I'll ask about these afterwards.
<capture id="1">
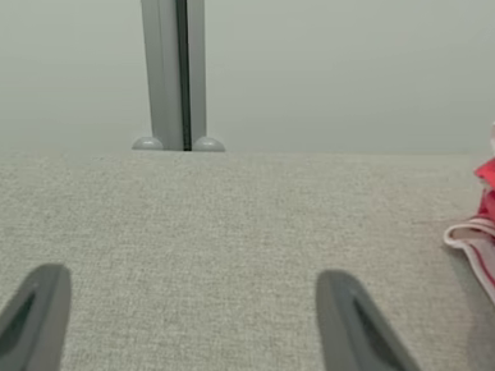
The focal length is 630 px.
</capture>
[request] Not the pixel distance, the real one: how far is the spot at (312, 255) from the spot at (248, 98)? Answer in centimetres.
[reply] 42.2
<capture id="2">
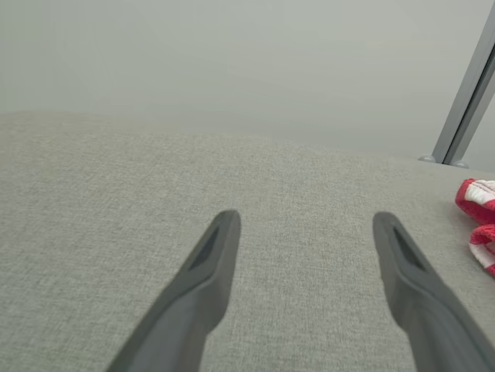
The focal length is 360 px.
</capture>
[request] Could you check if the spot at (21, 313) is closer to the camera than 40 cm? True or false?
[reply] True
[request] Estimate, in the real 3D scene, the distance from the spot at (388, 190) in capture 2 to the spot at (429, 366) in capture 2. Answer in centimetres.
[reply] 26.2
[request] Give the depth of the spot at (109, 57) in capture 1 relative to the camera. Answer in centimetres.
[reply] 69.2
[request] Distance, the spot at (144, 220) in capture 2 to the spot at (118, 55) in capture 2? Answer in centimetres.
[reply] 52.0
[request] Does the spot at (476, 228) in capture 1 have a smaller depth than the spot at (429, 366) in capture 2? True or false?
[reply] False
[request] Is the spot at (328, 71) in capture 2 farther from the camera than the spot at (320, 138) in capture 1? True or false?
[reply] False
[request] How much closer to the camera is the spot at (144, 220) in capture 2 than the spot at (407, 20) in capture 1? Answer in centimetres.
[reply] 40.3
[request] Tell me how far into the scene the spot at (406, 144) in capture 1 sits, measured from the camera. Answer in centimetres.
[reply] 71.7
